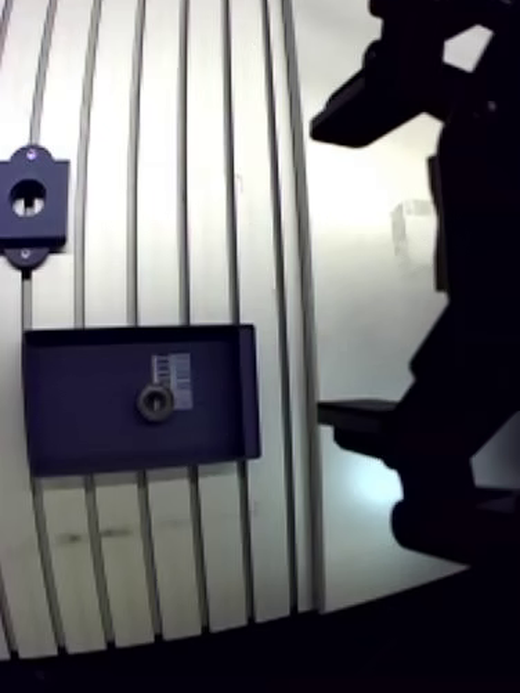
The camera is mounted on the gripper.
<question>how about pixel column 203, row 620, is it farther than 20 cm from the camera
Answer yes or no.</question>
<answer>Yes</answer>
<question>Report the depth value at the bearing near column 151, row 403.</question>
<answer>47.4 cm</answer>
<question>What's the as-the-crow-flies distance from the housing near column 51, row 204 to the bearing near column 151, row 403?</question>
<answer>20.2 cm</answer>
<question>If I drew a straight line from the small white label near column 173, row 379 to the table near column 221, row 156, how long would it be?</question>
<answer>23.2 cm</answer>
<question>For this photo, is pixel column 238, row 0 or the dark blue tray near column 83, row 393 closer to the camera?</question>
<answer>The dark blue tray near column 83, row 393</answer>
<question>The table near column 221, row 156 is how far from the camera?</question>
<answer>52.2 cm</answer>
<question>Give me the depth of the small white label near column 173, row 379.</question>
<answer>48.6 cm</answer>
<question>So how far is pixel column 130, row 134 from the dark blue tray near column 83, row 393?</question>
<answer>25.8 cm</answer>
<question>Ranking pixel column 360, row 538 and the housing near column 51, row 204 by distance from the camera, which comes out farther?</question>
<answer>Pixel column 360, row 538</answer>
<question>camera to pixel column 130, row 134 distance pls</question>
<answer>49.2 cm</answer>
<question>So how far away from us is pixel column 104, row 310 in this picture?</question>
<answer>47.2 cm</answer>
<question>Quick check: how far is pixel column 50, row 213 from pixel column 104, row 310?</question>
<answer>10.2 cm</answer>
